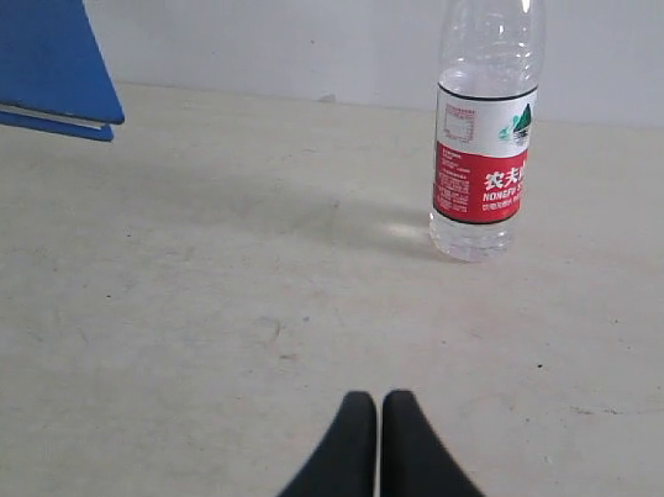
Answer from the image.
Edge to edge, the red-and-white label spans 0.060 metres.
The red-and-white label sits 0.378 metres from the camera.
